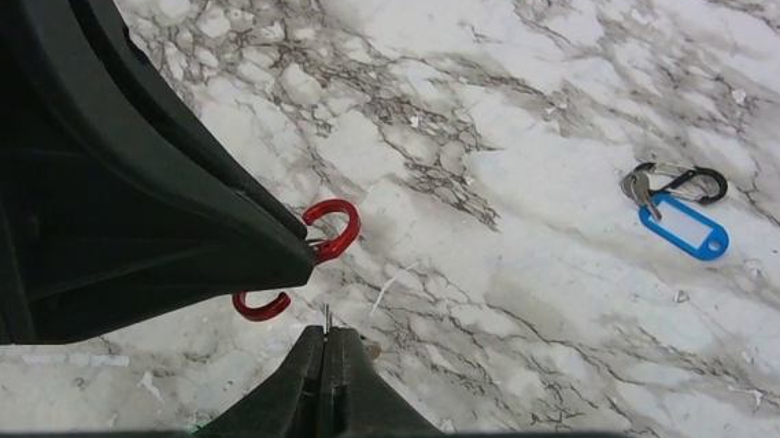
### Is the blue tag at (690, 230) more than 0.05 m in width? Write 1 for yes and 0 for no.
0

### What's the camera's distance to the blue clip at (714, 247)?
0.291 m

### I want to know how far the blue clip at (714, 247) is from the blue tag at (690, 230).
0.015 m

